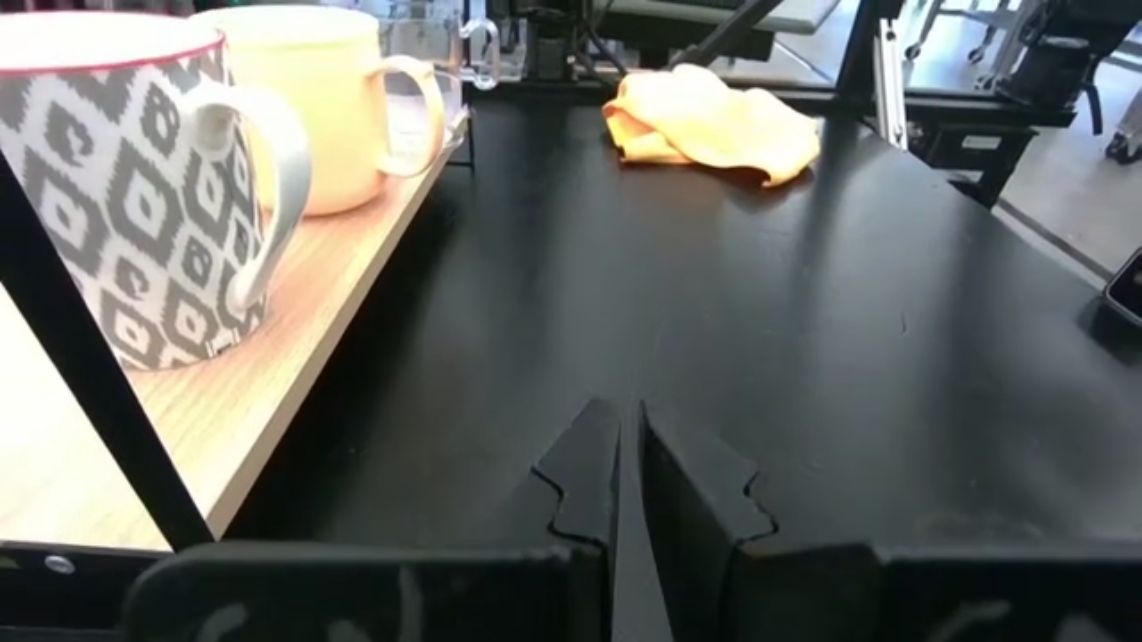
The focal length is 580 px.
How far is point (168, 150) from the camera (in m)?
0.146
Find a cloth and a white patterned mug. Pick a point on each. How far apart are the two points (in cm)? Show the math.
Cloth: at (684, 118), depth ≈ 53.9 cm
White patterned mug: at (120, 98), depth ≈ 13.4 cm
Gap across the image ≈ 25.2 cm
Depth gap = 53.9 − 13.4 = 40.5 cm
Straight-line distance = √(gap across the image² + depth gap²) = √(25.2² + 40.5²) = 47.7 cm
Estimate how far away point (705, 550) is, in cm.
7.1
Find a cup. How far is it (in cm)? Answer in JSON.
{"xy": [304, 47], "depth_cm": 24.1}
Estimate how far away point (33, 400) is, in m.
0.166
